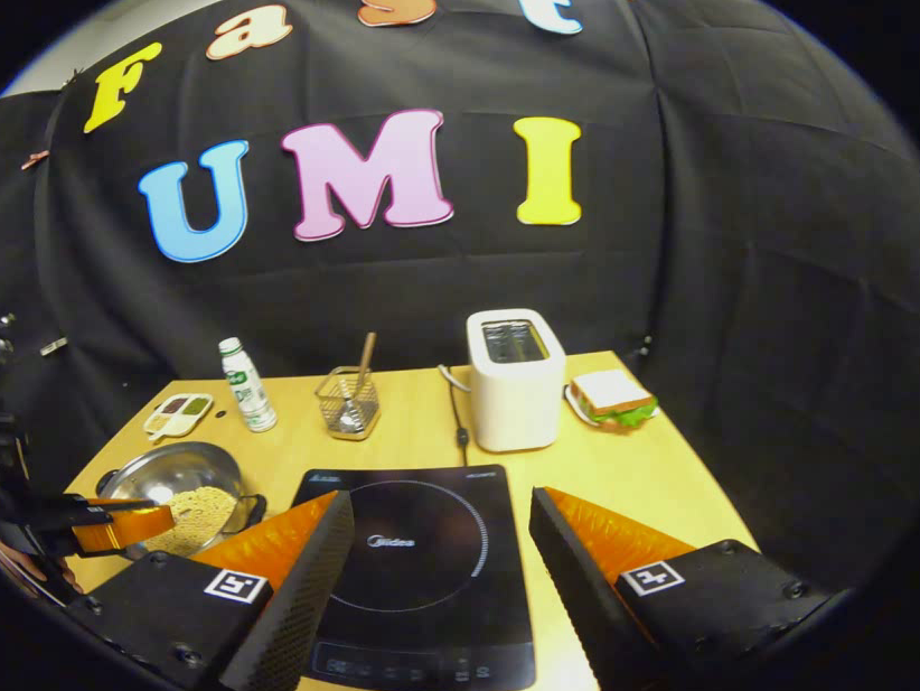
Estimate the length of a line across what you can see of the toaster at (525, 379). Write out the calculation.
Actual span: about 13.0 cm
Edges: (469, 382), (564, 377)
Span in the image = sqrt((564 - 469)^2 + (382 - 377)^2) = 95 px
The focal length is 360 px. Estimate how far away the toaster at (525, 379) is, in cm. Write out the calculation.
Depth = focal length * actual span / span in the image = 360 * 13.0 / 95 = 49.3 cm
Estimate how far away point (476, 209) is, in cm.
77.3
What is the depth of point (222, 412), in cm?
69.9
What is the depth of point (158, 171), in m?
0.601
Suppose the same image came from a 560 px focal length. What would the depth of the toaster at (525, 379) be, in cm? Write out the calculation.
Depth = focal length * actual span / span in the image = 560 * 13.0 / 95 = 76.6 cm
